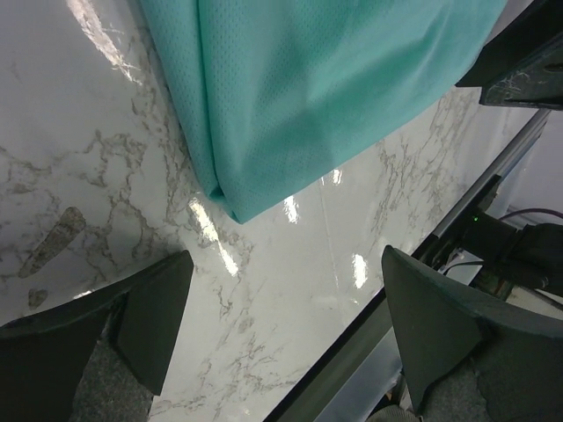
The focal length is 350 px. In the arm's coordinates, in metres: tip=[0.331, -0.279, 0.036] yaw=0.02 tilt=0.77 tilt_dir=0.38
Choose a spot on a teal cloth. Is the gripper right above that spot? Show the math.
Teal cloth: at (286, 87)
Going straight down, the gripper lands at: (240, 223)
Offset right in the image: about 0.018 m
Offset up in the image: about 0.064 m
Image right, in the arm's axes = (cos(yaw), sin(yaw)) = (cos(0.02), sin(0.02)) = (1.000, 0.020)
Image up, in the arm's axes = (-sin(yaw), cos(yaw)) = (-0.020, 1.000)
Move = offset right * image right + offset up * image up = 0.018 * (1.000, 0.020) + 0.064 * (-0.020, 1.000) = (0.017, 0.064) m
Target = tip + move = (0.331, -0.279) + (0.017, 0.064) = (0.348, -0.215) m
Length of the move = sqrt(0.017^2 + 0.064^2) = 0.066 m
Lined up (within 0.02 m)? 0.066 >= 0.02, so no
